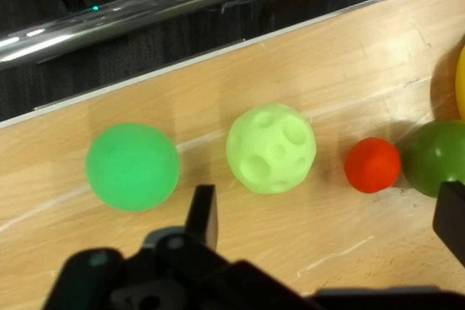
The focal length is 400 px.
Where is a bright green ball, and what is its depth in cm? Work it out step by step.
Location: (133, 167)
Endpoints: (85, 167), (179, 167)
Size in the image = 179 - 85 = 94 px
Real size ~ 5.8 cm
Depth = focal length * real size / size in the image = 400 * 5.8 / 94 = 24.7 cm
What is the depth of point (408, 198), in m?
0.358
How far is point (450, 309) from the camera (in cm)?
8.7
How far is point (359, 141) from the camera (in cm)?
32.2
